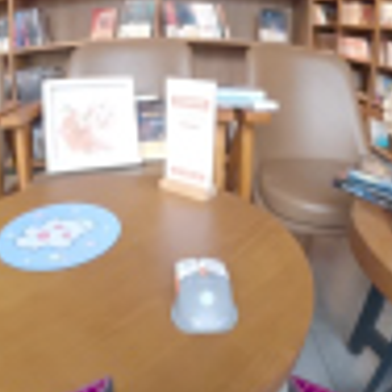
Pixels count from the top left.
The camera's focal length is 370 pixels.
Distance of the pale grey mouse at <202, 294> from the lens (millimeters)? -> 376 mm
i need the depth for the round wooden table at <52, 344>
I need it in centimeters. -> 34.4 cm
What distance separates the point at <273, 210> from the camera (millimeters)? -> 986 mm
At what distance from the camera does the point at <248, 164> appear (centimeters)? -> 102.4 cm
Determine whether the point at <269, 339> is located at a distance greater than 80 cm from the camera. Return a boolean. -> false
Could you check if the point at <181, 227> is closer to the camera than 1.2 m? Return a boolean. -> true
